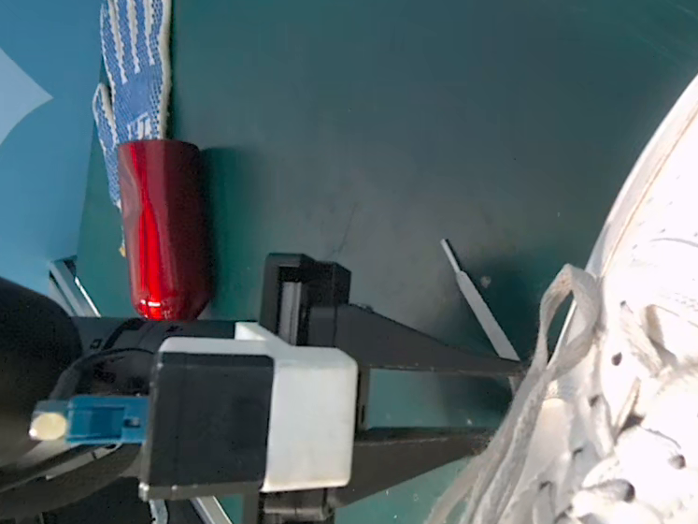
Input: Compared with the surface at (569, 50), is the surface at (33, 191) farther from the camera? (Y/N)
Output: Y.
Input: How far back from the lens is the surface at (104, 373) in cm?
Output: 24.9 centimeters.
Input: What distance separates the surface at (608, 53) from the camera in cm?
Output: 22.4 centimeters.
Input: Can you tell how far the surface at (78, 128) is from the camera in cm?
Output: 73.7 centimeters.
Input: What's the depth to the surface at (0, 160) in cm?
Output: 73.2 centimeters.
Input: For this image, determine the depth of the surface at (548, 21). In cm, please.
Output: 24.8 centimeters.
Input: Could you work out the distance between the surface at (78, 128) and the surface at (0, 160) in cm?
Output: 6.8 centimeters.
